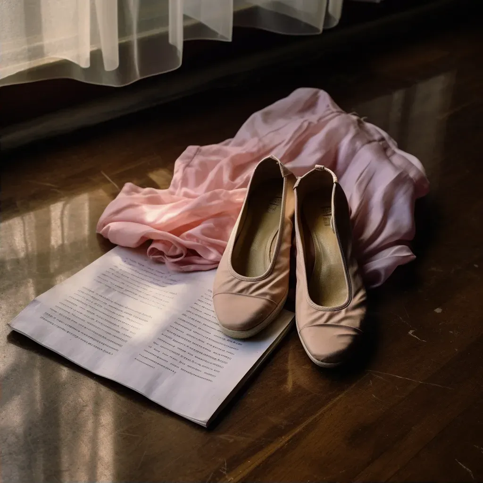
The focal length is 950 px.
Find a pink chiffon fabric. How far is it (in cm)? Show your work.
Position in the image: (300, 148)
Opposite edges: (104, 211), (420, 167)
Span in pixels = sqrt((420 - 104)**2 + (211 - 167)**2) = 319 px
Actual span ~ 45.5 cm
Distance = focal length * actual span / span in pixels = 950 * 45.5 / 319 = 135.5 cm
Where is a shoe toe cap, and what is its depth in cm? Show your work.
Position in the image: (328, 342)
Opposite edges: (303, 344), (358, 338)
Span in pixels = sqrt((358 - 303)**2 + (344 - 338)**2) = 55 px
Actual span ~ 6.6 cm
Distance = focal length * actual span / span in pixels = 950 * 6.6 / 55 = 114.0 cm
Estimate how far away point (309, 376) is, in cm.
114.9
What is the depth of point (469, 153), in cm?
153.3
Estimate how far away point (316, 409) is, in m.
1.113
